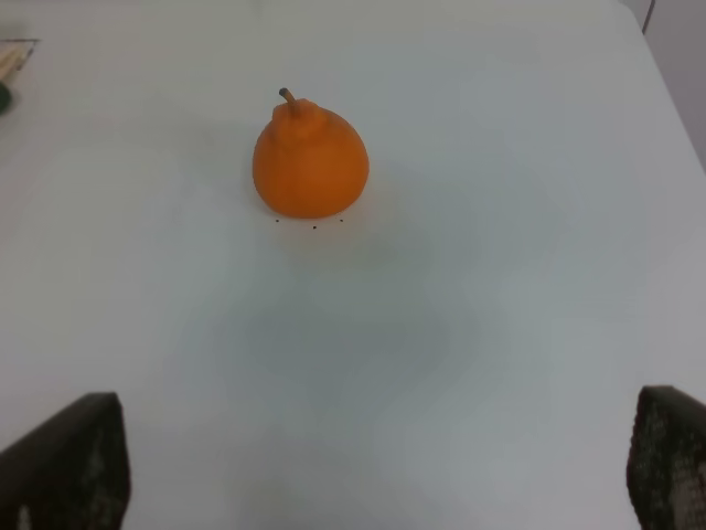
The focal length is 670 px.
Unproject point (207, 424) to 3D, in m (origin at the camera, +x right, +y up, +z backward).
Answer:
(-0.085, -0.092, -0.390)

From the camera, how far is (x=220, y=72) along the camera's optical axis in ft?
1.99

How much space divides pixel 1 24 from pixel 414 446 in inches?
21.92

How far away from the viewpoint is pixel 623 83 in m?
0.61

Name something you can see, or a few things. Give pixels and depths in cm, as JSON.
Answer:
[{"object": "bag", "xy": [14, 54], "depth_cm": 59.8}]

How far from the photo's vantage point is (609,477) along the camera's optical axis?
37.9 cm

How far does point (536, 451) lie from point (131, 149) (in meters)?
0.38

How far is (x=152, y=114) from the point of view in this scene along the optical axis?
566mm

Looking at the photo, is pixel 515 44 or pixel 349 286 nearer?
pixel 349 286

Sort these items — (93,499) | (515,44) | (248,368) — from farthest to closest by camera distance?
(515,44) > (248,368) > (93,499)

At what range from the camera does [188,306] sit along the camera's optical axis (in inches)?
17.40

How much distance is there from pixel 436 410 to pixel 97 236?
26.5 centimetres

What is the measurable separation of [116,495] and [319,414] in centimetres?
27.9

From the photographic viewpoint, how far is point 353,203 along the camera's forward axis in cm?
50.5

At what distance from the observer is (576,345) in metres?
0.43

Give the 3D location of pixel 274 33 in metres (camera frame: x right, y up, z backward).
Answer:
(-0.078, 0.222, -0.646)

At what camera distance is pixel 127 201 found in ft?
1.64

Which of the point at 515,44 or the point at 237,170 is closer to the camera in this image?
the point at 237,170
